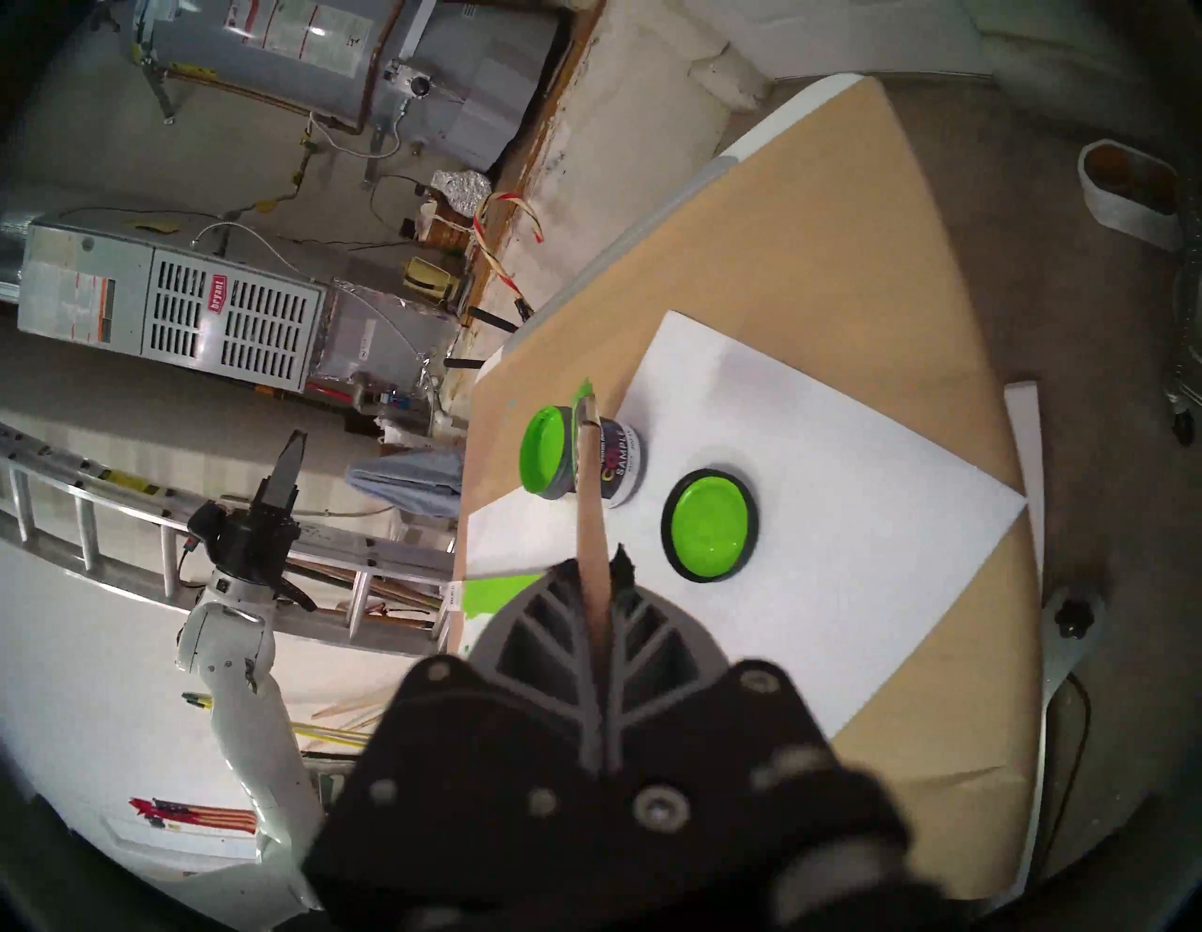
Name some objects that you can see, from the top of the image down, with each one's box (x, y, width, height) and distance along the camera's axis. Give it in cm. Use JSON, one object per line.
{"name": "gray water heater", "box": [118, 0, 441, 171], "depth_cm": 121.5}
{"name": "white paper sheet", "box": [467, 312, 557, 425], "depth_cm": 21.4}
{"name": "green paint can", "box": [519, 406, 123, 101], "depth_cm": 36.6}
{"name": "blue cloth", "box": [345, 446, 118, 73], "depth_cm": 142.3}
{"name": "green paint can", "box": [661, 469, 97, 114], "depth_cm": 29.2}

